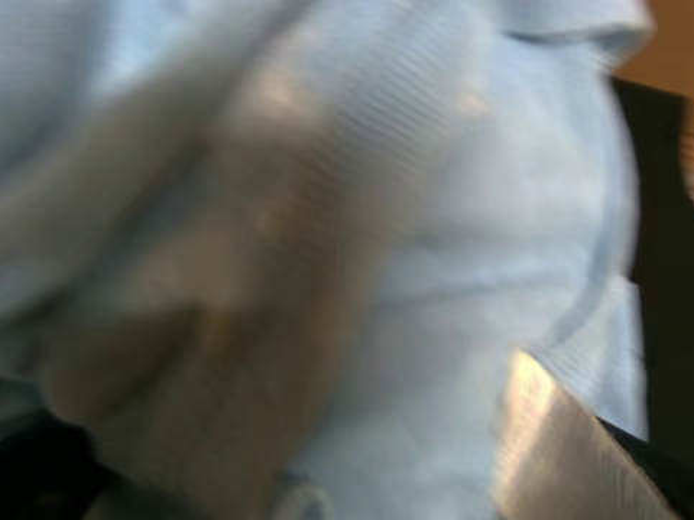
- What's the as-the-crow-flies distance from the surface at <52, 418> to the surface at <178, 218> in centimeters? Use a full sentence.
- The actual distance between the surface at <52, 418> and the surface at <178, 218> is close to 4.1 cm.
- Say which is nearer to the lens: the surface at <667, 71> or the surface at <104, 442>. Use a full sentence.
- Of the surface at <667, 71> and the surface at <104, 442>, the lower depth value goes to the surface at <104, 442>.
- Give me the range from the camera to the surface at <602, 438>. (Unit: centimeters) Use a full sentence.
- Measured from the camera, the surface at <602, 438> is 8.1 cm away.
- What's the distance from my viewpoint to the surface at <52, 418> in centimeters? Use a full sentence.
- Along the camera's viewing axis, the surface at <52, 418> is 8.1 cm out.
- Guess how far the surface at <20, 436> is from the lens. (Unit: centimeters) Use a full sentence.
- The camera sees the surface at <20, 436> at a depth of 7.2 cm.
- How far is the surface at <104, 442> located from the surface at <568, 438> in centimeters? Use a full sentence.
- In the real scene, the surface at <104, 442> and the surface at <568, 438> are separated by 8.6 cm, point to point.
